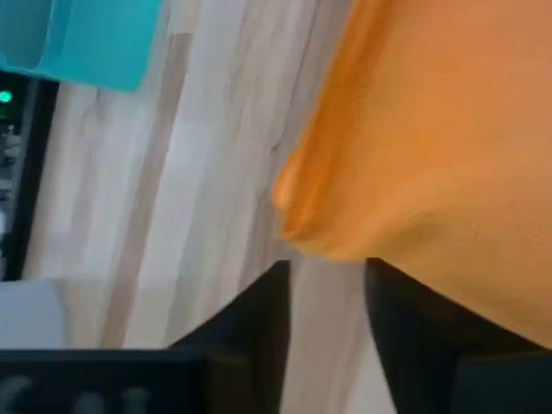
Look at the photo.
Of the surface at (x=510, y=98) and the surface at (x=169, y=138), the camera is closer to the surface at (x=510, y=98).
Of the surface at (x=346, y=207) and the surface at (x=127, y=331), the camera is closer to the surface at (x=346, y=207).
Of the surface at (x=426, y=197) and the surface at (x=73, y=137), the camera is closer to the surface at (x=426, y=197).
Seen from the camera, the surface at (x=481, y=56) lies at a depth of 5 inches.
In the real scene, the surface at (x=73, y=137) and the surface at (x=426, y=197) are separated by 14 inches, point to point.
